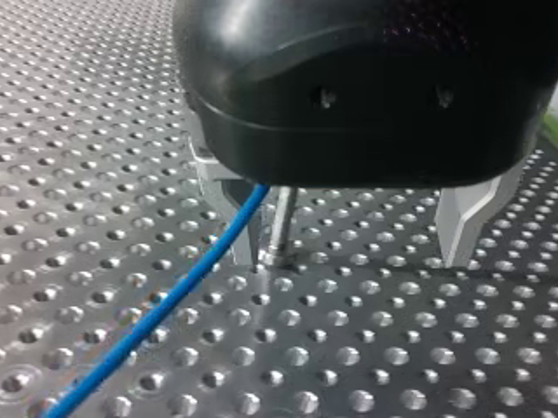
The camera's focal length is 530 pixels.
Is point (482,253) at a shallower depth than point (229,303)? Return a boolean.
False

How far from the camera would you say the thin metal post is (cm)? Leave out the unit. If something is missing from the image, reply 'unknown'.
22.9

